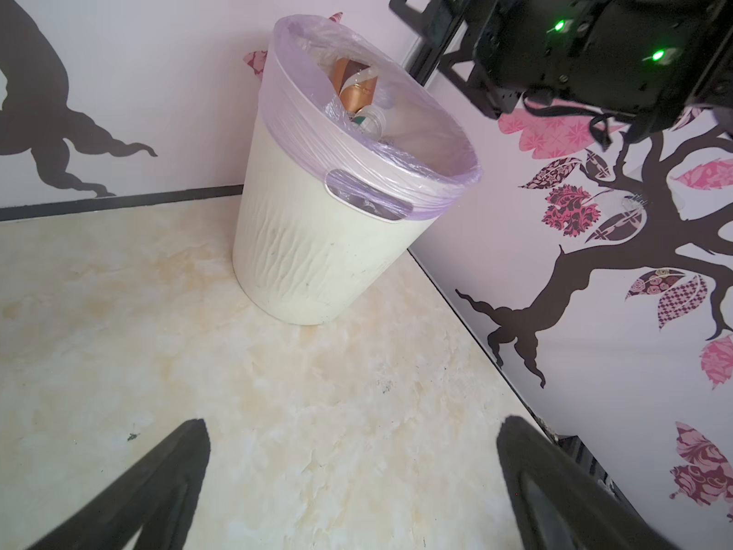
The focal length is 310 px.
the bin near x=310, y=257 depth (from camera) (centimeters)	35
sensor-to-counter near x=97, y=333 distance (centimeters)	34
far object pixel x=698, y=189 vs pixel x=127, y=420	pixel x=698, y=189
real distance pixel x=315, y=436 to the bin near x=310, y=257 (centimeters)	22
pixel x=315, y=436 observed depth (centimeters)	40
